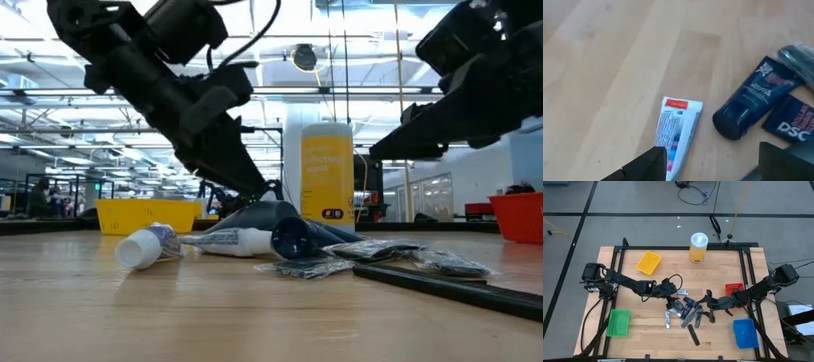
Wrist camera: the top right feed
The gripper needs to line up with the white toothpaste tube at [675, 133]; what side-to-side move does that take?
Left by 2.4 cm
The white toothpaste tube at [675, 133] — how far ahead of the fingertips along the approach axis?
About 4.9 cm
